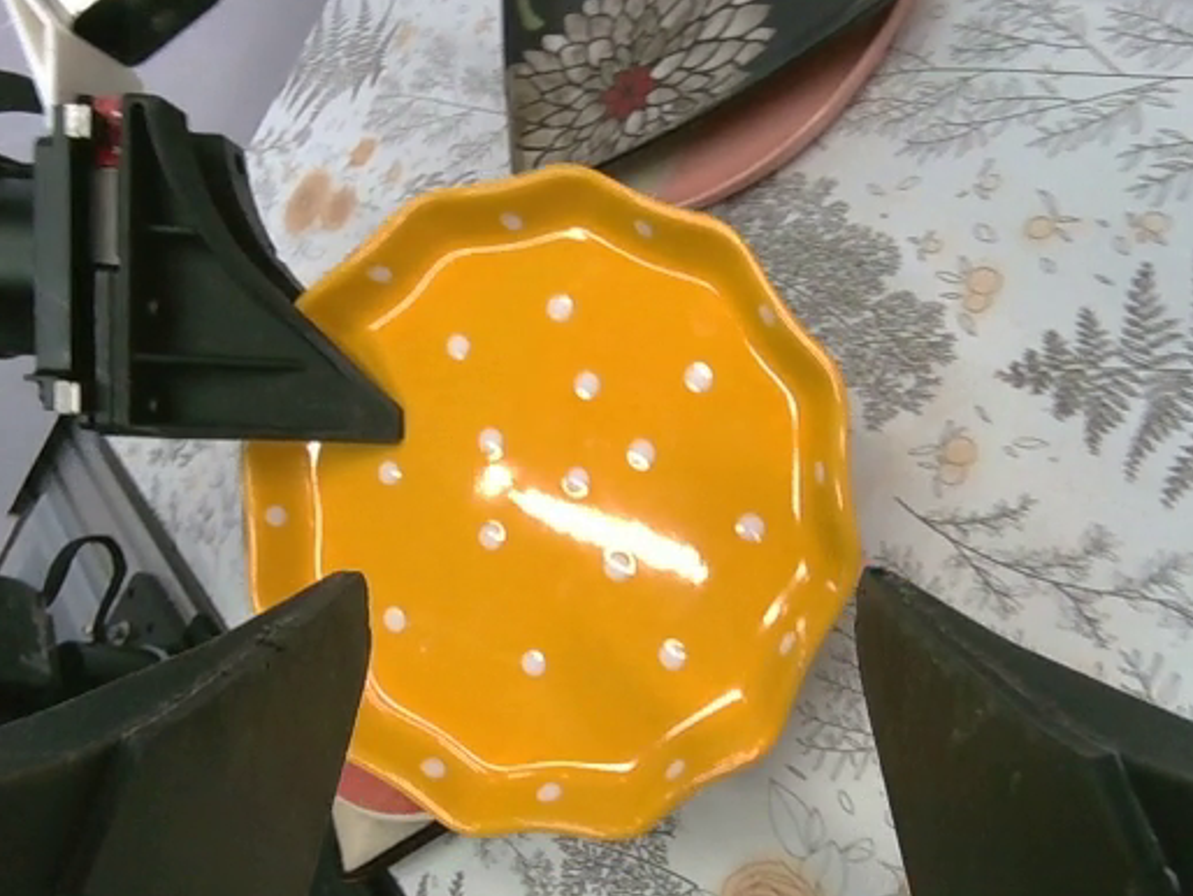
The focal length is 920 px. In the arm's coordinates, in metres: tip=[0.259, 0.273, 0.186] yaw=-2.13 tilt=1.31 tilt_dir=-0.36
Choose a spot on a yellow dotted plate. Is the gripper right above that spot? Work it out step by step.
Yellow dotted plate: at (602, 542)
Where the gripper would land: (943, 707)
Offset right in the picture ≈ -0.070 m
Offset up in the picture ≈ 0.044 m
Picture right, in the arm's axes = (cos(yaw), sin(yaw)) = (cos(-2.13), sin(-2.13)) = (-0.531, -0.848)
Picture up, in the arm's axes = (-sin(yaw), cos(yaw)) = (0.848, -0.531)
Move = offset right * picture right + offset up * picture up = -0.070 * (-0.531, -0.848) + 0.044 * (0.848, -0.531) = (0.074, 0.036) m
Target = tip + move = (0.259, 0.273) + (0.074, 0.036) = (0.333, 0.309) m
Length of the move = sqrt(0.074^2 + 0.036^2) = 0.082 m
Lined up (within 0.02 m)? 0.082 >= 0.02, so no
